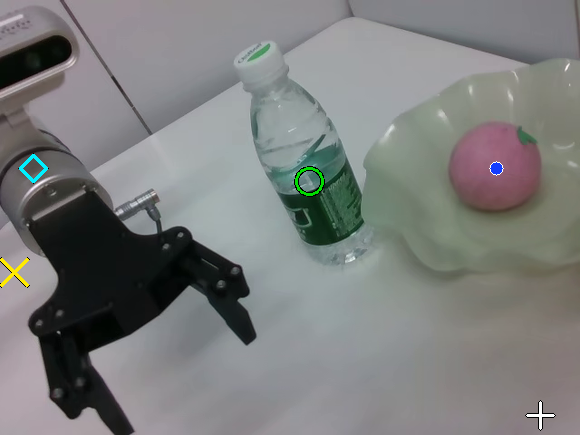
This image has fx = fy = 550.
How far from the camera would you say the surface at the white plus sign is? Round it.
30 cm
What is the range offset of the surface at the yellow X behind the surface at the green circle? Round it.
26 cm
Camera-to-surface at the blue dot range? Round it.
38 cm
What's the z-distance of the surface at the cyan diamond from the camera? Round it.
33 cm
